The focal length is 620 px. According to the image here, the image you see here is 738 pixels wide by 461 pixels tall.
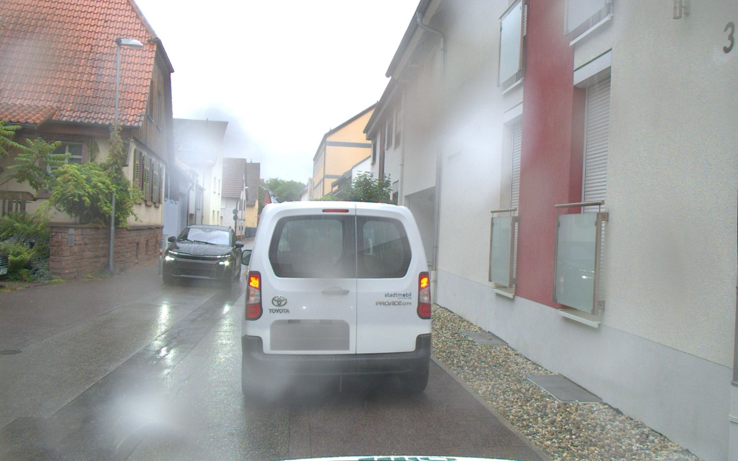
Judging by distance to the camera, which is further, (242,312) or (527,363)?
(527,363)

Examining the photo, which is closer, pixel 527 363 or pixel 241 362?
pixel 241 362

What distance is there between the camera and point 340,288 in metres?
5.44

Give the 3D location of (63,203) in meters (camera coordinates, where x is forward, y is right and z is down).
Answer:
(15.78, -7.92, -0.57)

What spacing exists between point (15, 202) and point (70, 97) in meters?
3.77

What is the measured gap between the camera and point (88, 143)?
60.9 feet

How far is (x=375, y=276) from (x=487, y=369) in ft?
9.06

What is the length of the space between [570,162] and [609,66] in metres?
1.18

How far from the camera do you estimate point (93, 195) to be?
53.1 ft

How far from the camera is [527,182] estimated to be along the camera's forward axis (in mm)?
8296

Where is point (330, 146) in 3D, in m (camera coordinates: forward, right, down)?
(54.22, -3.91, -6.64)

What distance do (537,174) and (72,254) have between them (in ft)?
40.4

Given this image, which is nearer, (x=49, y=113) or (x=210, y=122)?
(x=49, y=113)

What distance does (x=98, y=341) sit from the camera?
832 cm

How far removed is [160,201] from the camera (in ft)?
86.0

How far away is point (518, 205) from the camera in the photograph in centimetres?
923

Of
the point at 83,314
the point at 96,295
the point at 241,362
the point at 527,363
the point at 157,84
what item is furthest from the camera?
the point at 157,84

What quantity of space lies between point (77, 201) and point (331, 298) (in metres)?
12.1

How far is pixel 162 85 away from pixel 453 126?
614 inches

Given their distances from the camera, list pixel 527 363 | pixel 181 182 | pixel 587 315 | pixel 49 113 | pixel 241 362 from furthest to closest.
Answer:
pixel 181 182 > pixel 49 113 > pixel 527 363 > pixel 587 315 > pixel 241 362

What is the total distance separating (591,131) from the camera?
6865mm

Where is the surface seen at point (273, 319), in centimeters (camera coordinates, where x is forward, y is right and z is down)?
(538, -88, 76)

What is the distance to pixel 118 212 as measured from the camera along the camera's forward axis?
703 inches
